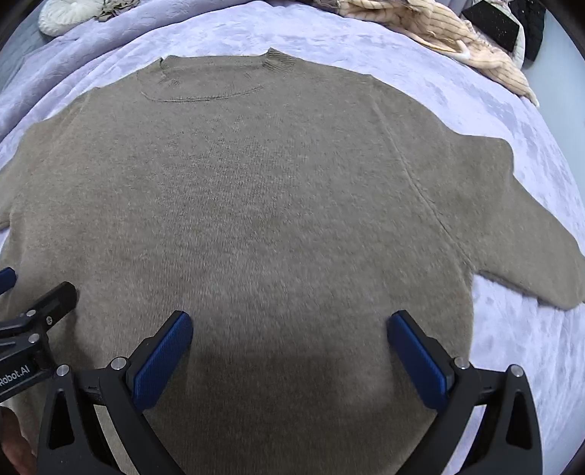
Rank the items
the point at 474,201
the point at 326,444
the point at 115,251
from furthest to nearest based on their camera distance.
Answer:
1. the point at 474,201
2. the point at 115,251
3. the point at 326,444

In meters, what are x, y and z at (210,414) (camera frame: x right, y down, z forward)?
(-0.037, 0.079, 0.077)

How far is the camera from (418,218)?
124 mm

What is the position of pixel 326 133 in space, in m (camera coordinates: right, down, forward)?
(0.023, -0.070, 0.146)

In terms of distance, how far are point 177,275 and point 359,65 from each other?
0.258 meters

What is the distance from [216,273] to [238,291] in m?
0.013

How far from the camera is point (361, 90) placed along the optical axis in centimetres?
17.0

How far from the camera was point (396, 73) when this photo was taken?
0.195 m

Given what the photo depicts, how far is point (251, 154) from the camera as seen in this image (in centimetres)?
13.0

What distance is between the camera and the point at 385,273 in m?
0.108

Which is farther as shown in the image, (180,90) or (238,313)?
(180,90)

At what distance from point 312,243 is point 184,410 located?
0.101 m

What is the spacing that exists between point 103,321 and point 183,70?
0.227m

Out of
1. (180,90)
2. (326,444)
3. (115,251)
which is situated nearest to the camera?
(326,444)

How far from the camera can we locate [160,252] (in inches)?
3.98

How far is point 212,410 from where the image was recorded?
0.078 m

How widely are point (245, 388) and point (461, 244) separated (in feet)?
0.474

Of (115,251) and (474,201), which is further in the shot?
(474,201)

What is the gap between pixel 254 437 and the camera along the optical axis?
0.246 feet

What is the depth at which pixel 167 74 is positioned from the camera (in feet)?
0.545

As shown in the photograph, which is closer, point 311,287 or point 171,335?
point 171,335

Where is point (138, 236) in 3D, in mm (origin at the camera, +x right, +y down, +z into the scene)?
(-80, -1, 103)

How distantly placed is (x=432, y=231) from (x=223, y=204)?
11.9cm
